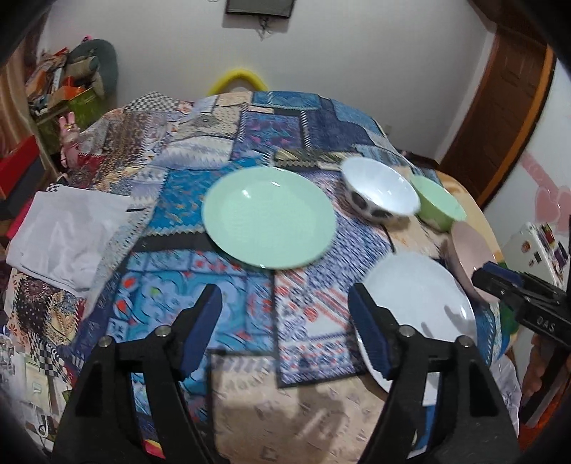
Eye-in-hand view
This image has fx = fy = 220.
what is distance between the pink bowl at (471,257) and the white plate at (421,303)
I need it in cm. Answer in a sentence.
The direct distance between the pink bowl at (471,257) and the white plate at (421,303) works out to 19.3 centimetres.
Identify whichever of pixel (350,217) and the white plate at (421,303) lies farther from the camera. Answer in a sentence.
Comparing how far pixel (350,217) and the white plate at (421,303) are from the camera, the farther is pixel (350,217).
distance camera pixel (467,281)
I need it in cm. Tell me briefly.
The distance from the camera to pixel (467,281) is 21.7 centimetres.
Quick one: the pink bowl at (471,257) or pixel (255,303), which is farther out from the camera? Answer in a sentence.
Between pixel (255,303) and the pink bowl at (471,257), the greater distance from the camera belongs to the pink bowl at (471,257).
